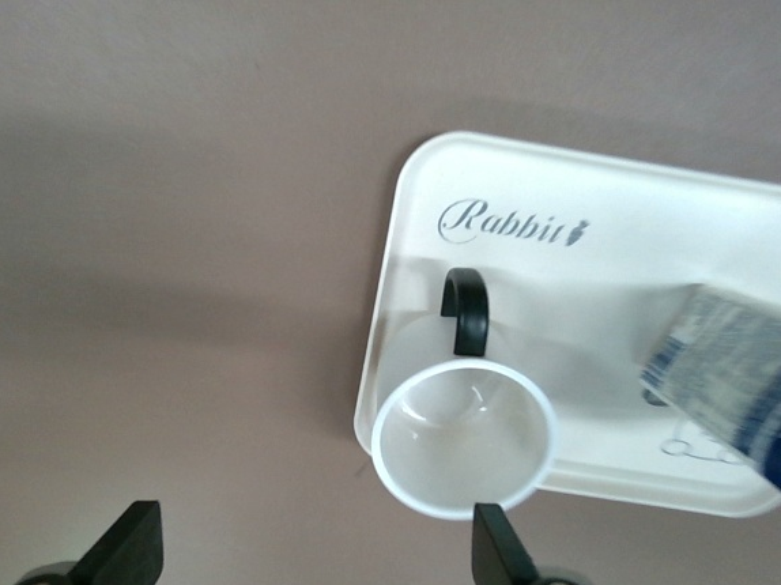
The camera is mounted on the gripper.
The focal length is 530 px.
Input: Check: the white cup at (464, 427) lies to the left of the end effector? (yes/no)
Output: No.
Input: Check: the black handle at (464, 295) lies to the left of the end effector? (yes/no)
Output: No.
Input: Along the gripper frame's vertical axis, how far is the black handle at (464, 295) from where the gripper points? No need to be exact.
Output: It's 7 cm up.
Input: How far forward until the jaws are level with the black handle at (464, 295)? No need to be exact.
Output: Something like 10 cm.
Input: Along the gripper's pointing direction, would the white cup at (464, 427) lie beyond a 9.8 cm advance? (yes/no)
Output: Yes.
